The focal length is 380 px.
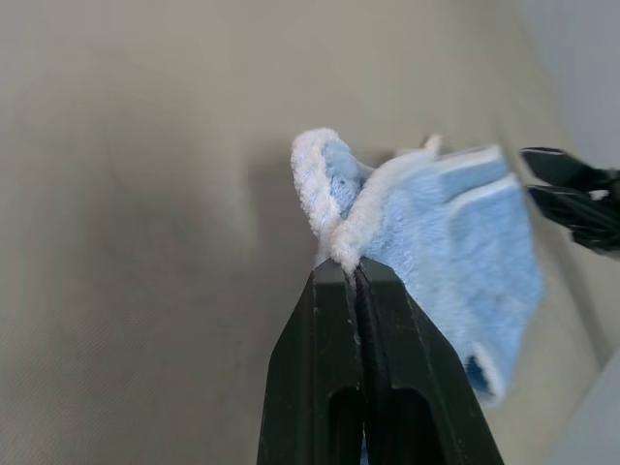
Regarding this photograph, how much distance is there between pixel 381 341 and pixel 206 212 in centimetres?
9.2

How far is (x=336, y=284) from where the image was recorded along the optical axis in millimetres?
77

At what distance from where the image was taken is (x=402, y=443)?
6.0 cm

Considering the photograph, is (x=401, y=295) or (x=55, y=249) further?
(x=55, y=249)

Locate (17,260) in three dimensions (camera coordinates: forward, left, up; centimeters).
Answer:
(9.8, 7.6, -0.7)

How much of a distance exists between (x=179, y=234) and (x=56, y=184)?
0.126 ft

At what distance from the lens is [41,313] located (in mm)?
98

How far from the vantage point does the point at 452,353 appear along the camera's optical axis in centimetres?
6.6

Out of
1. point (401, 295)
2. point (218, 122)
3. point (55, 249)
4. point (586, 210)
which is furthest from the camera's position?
point (586, 210)

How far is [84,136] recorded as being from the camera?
119 millimetres

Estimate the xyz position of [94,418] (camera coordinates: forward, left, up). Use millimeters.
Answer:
(98, 56, -48)

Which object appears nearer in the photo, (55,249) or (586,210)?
(55,249)

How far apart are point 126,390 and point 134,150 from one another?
0.076 meters

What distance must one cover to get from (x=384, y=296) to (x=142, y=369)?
7.7cm

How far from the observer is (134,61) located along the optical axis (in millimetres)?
136

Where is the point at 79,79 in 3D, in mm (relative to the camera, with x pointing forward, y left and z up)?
(122, 75, 50)

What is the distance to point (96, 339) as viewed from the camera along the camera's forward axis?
0.340 ft

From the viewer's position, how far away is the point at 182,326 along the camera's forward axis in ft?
0.392

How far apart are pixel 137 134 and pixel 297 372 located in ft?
0.344

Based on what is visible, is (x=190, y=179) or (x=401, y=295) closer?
(x=401, y=295)

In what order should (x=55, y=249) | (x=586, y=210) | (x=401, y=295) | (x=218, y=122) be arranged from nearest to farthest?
(x=401, y=295), (x=55, y=249), (x=218, y=122), (x=586, y=210)

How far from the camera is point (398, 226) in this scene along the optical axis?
12.8cm
